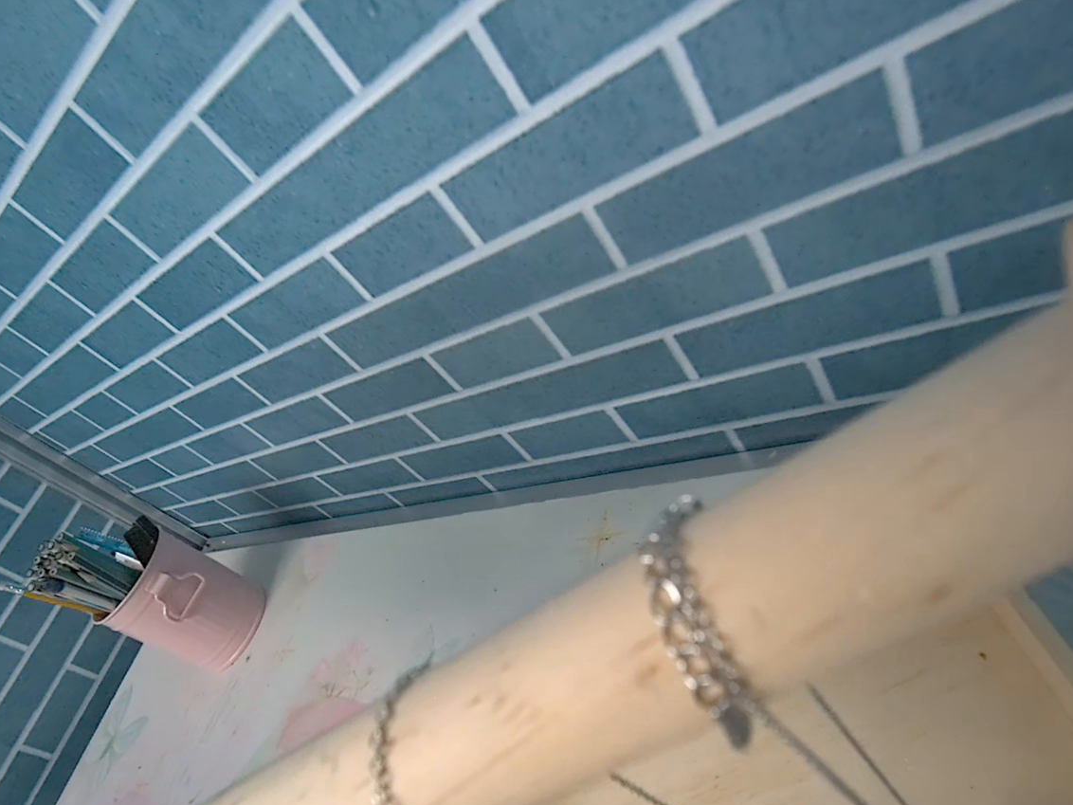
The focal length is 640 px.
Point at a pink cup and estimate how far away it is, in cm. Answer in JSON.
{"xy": [190, 608], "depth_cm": 58.5}
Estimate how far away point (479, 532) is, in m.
0.496
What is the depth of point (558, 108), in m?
0.263
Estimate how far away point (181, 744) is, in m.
0.602
